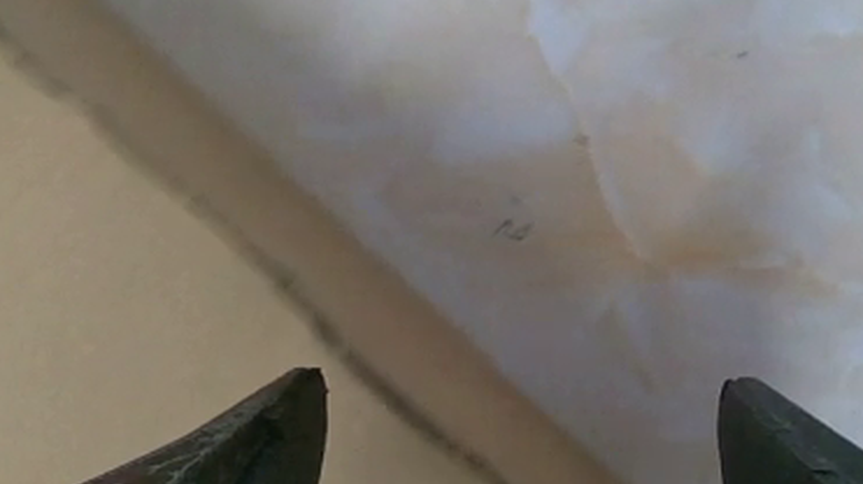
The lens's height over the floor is 16 centimetres.
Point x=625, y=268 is 0 centimetres above the floor.
